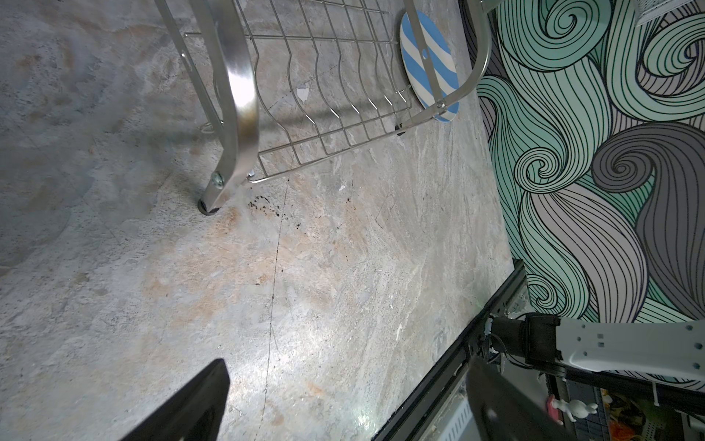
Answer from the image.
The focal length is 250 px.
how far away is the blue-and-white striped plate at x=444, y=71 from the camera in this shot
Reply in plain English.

It's 52.6 centimeters away.

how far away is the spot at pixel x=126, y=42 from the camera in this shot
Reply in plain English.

It's 19.1 centimeters away.

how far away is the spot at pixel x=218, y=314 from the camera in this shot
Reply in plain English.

It's 21.0 centimeters away.

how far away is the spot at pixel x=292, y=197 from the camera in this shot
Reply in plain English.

It's 26.6 centimeters away.

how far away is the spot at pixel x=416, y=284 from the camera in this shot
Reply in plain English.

It's 38.7 centimeters away.

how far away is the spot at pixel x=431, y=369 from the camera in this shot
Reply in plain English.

It's 39.1 centimeters away.

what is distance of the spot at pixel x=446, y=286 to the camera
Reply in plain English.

It's about 44.2 centimeters away.

